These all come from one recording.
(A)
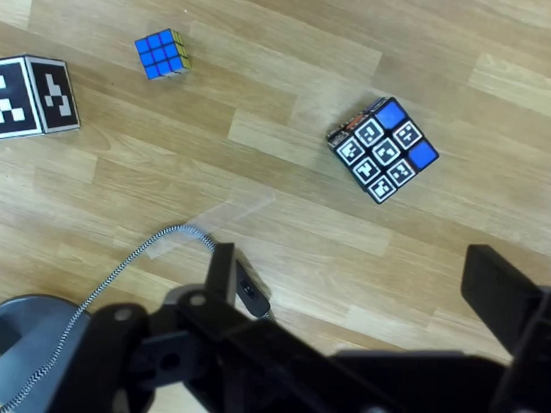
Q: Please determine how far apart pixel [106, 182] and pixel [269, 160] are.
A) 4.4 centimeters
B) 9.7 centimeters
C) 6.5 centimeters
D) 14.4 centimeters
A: D
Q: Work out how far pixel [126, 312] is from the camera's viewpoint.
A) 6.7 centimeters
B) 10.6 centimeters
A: B
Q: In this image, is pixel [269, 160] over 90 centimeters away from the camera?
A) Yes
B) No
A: B
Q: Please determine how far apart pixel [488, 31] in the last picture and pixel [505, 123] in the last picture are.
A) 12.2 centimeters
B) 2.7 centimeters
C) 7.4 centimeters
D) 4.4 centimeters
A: C
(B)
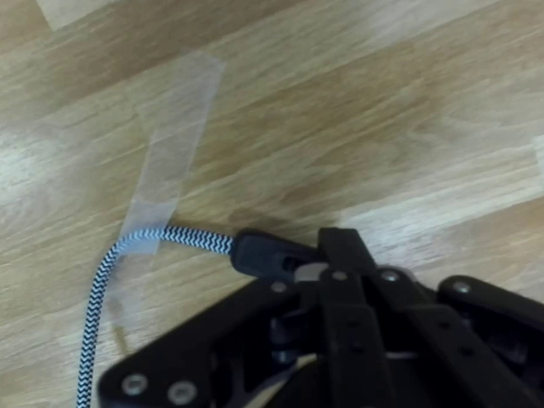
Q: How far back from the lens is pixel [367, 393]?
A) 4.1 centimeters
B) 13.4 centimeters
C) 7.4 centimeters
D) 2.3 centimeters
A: C
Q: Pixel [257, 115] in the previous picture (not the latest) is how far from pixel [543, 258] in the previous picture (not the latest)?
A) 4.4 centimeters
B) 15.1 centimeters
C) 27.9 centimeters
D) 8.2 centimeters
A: C
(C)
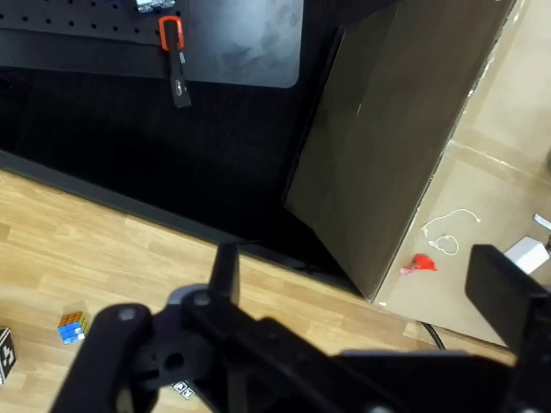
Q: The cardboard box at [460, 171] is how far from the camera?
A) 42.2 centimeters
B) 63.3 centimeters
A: B
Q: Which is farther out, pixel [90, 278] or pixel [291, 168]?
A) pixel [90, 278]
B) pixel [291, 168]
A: B
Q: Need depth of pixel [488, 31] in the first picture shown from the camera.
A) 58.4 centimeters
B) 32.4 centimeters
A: B
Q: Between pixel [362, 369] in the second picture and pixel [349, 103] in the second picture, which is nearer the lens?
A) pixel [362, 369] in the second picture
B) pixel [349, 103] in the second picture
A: A
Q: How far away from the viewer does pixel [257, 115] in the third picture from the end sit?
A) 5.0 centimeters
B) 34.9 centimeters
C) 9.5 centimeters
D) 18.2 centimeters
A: B
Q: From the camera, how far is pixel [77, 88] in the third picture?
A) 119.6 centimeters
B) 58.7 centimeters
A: A
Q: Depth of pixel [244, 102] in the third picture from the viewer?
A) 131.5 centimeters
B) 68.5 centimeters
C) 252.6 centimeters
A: A
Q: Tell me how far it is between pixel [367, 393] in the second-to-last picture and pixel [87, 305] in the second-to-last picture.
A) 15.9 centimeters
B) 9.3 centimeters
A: A
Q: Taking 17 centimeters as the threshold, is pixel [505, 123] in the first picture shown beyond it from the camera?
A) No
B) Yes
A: B
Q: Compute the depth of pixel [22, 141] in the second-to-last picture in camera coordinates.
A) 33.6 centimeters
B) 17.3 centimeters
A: B
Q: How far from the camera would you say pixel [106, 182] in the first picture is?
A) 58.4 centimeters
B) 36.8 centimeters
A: B
